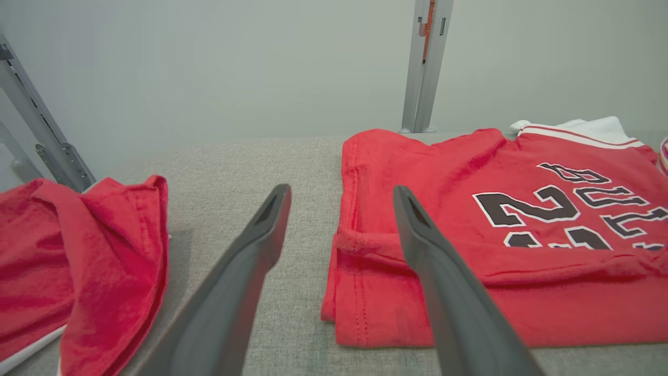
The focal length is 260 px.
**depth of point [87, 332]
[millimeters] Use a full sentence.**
Point [87, 332] is at a depth of 140 millimeters.

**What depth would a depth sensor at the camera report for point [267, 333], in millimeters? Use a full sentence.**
Point [267, 333] is at a depth of 155 millimeters.

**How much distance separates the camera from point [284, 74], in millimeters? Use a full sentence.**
Along the camera's viewing axis, point [284, 74] is 611 millimeters out.

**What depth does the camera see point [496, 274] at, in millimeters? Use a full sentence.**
The camera depth at point [496, 274] is 160 millimeters.

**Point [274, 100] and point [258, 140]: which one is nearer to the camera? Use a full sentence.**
Between point [274, 100] and point [258, 140], the lens is nearest to point [258, 140].

